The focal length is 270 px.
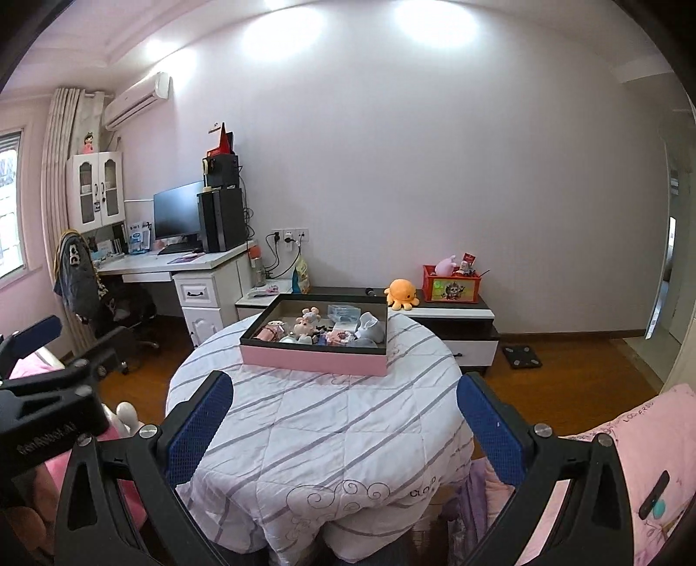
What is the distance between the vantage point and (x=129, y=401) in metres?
1.202

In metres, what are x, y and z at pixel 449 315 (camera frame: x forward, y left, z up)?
(1.343, -0.561, -0.092)

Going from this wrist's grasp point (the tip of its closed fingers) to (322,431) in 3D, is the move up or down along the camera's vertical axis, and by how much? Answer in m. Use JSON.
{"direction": "down", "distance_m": 0.154}

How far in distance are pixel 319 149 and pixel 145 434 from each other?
1.701 metres

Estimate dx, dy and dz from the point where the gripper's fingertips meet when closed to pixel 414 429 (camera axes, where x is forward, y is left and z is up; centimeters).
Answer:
(21.5, -10.1, -15.2)

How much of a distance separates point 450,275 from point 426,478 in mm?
1341

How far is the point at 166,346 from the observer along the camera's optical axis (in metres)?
1.803

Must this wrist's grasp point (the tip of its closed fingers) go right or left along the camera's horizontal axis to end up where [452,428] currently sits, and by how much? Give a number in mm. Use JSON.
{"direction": "right", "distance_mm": 163}

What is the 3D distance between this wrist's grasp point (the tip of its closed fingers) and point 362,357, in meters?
0.339

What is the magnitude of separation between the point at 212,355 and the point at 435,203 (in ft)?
4.786

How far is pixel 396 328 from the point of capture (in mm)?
622

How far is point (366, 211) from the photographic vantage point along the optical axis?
157.6 centimetres

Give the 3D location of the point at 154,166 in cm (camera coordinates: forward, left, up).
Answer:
(162.2, 156.6, 109.2)

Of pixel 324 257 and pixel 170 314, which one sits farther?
pixel 170 314

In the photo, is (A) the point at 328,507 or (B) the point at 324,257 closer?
(A) the point at 328,507

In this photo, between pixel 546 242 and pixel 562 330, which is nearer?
pixel 546 242

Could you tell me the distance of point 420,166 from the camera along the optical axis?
142.3 cm

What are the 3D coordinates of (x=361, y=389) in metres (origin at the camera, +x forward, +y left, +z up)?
(0.437, -0.031, -0.154)

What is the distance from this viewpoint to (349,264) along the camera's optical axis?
1.715m

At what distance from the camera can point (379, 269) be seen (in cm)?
169.8

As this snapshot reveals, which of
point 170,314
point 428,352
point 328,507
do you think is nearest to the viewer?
point 328,507

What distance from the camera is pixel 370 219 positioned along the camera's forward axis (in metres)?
1.590

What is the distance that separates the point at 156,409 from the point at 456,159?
232.1 centimetres

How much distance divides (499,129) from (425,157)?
57.0cm

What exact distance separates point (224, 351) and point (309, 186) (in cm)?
130.1

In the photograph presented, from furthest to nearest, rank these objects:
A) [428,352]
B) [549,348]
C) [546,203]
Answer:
[549,348] > [546,203] > [428,352]

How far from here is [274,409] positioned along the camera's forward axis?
39.3 centimetres
